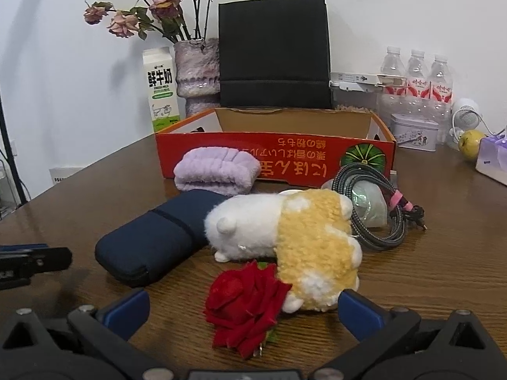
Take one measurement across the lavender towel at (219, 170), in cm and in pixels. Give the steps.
Physical size ≈ 10.4 cm
Edge pixels: (175, 166), (258, 174)
Size in pixels = √((258 - 175)² + (174 - 166)²) = 83 px
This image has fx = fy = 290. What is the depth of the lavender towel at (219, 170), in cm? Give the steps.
Depth = focal length × physical size / size in pixels = 290 × 10.4 / 83 = 36.3 cm
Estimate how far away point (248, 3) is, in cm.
51.7
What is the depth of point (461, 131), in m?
0.525
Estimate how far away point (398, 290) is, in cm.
20.1
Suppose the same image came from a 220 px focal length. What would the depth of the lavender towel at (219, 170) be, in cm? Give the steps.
Depth = focal length × physical size / size in pixels = 220 × 10.4 / 83 = 27.6 cm
